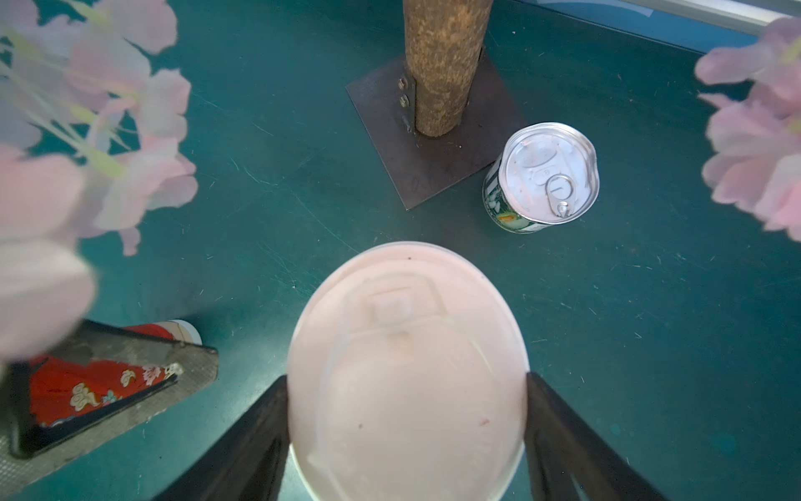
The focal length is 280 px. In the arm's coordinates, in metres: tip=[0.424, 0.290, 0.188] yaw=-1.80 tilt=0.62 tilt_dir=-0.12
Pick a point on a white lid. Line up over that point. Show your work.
White lid: at (407, 368)
Where the gripper would land: (400, 402)
Error right in the image ≈ 0.003 m
Error up in the image ≈ 0.013 m
Image right, in the arm's axes = (cos(yaw), sin(yaw)) = (cos(-1.80), sin(-1.80)) = (-0.227, -0.974)
Image up, in the arm's axes = (-sin(yaw), cos(yaw)) = (0.974, -0.227)
Move = error right × image right + error up × image up = 0.003 × (-0.227, -0.974) + 0.013 × (0.974, -0.227) = (0.012, -0.006) m
Target = tip + move = (0.424, 0.290) + (0.012, -0.006) = (0.436, 0.284) m
Distance to move = √(0.012² + (-0.006)²) = 0.013 m
Lined up already (within 0.02 m)? 0.013 < 0.02, so yes
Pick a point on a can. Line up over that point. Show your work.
Can: at (540, 186)
Where the gripper would land: (400, 402)
Error right in the image ≈ 0.100 m
Error up in the image ≈ 0.110 m
Image right, in the arm's axes = (cos(yaw), sin(yaw)) = (cos(-1.80), sin(-1.80)) = (-0.227, -0.974)
Image up, in the arm's axes = (-sin(yaw), cos(yaw)) = (0.974, -0.227)
Move = error right × image right + error up × image up = 0.100 × (-0.227, -0.974) + 0.110 × (0.974, -0.227) = (0.084, -0.122) m
Target = tip + move = (0.424, 0.290) + (0.084, -0.122) = (0.508, 0.168) m
Distance to move = √(0.084² + (-0.122)²) = 0.148 m
Lined up already (within 0.02 m)? 0.148 ≥ 0.02, so no
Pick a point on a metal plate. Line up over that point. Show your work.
Metal plate: at (426, 164)
Where the gripper would land: (400, 402)
Error right in the image ≈ 0.014 m
Error up in the image ≈ 0.153 m
Image right, in the arm's axes = (cos(yaw), sin(yaw)) = (cos(-1.80), sin(-1.80)) = (-0.227, -0.974)
Image up, in the arm's axes = (-sin(yaw), cos(yaw)) = (0.974, -0.227)
Move = error right × image right + error up × image up = 0.014 × (-0.227, -0.974) + 0.153 × (0.974, -0.227) = (0.146, -0.048) m
Target = tip + move = (0.424, 0.290) + (0.146, -0.048) = (0.570, 0.242) m
Distance to move = √(0.146² + (-0.048)²) = 0.154 m
Lined up already (within 0.02 m)? 0.154 ≥ 0.02, so no
